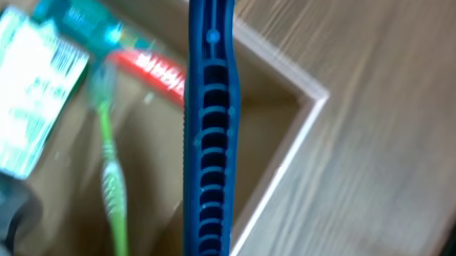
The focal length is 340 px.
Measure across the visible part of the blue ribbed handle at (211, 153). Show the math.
Physical span ≈ 1.2 cm
Endpoints: (184, 153), (235, 154)
Span in the image = sqrt((235 - 184)^2 + (154 - 153)^2) = 51 px
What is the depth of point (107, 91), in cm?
23.2
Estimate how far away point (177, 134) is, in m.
0.262
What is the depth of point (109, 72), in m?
0.229
